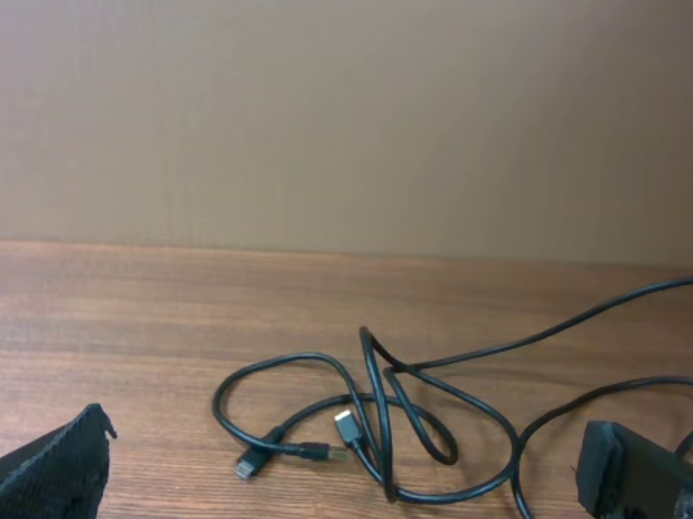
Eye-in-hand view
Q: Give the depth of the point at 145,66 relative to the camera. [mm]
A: 552 mm
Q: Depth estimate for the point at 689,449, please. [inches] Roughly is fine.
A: 14 in
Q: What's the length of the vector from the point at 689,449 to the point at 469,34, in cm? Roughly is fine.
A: 43 cm
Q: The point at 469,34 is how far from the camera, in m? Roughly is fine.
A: 0.53 m
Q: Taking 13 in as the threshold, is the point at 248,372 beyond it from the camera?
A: yes
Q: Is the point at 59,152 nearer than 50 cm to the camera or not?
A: no
